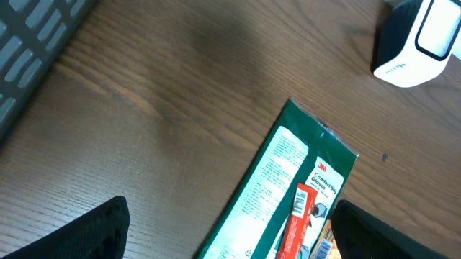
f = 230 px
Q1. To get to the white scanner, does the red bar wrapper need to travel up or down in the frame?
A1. Up

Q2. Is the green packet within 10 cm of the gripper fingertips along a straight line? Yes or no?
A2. No

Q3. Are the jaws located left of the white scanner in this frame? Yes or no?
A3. Yes

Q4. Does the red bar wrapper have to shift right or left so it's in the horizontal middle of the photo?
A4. Left

